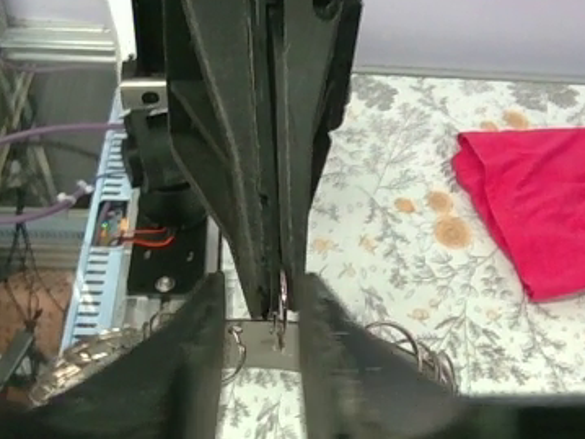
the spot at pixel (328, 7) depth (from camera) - 0.164m
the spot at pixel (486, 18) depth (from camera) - 0.824m
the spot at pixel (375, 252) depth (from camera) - 0.631m
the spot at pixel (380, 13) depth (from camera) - 0.813m
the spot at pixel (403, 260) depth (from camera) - 0.627m
